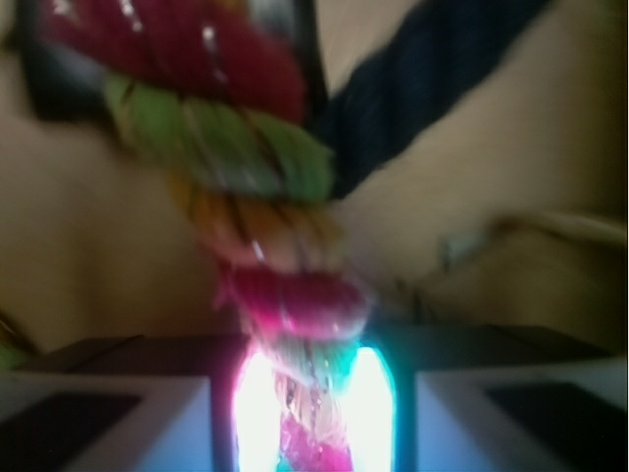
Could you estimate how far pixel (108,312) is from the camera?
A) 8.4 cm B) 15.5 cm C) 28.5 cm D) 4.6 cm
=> A)
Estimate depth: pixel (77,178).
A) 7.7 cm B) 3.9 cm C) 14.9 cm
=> A)
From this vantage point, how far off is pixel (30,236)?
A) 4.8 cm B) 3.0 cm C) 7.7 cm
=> C)
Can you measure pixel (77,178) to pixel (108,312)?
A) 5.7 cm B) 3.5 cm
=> B)
